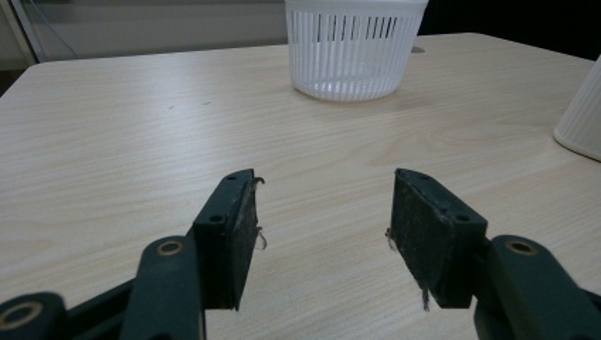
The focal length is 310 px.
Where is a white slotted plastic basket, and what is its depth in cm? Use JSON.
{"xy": [352, 36], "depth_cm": 27.5}
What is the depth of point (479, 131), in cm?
28.5
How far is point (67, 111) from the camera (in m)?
0.28
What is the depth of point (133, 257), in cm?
15.5
